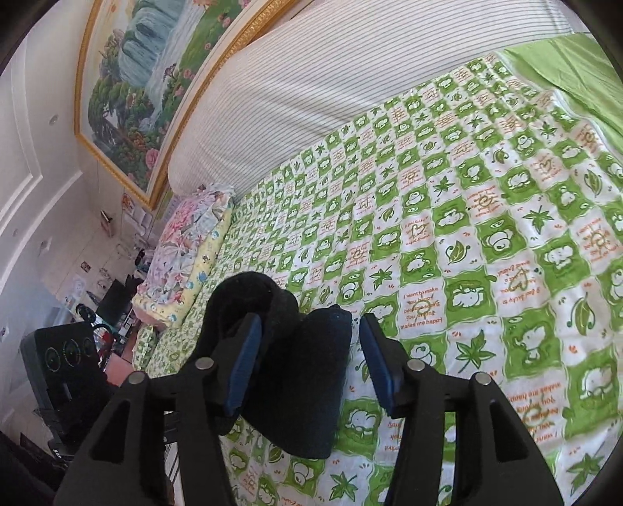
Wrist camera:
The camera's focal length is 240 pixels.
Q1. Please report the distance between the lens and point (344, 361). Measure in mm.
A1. 165mm

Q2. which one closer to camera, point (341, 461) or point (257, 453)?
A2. Point (341, 461)

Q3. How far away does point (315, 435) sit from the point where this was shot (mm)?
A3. 128mm

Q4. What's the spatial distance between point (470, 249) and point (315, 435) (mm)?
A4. 185mm

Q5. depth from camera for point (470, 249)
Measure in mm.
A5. 166mm

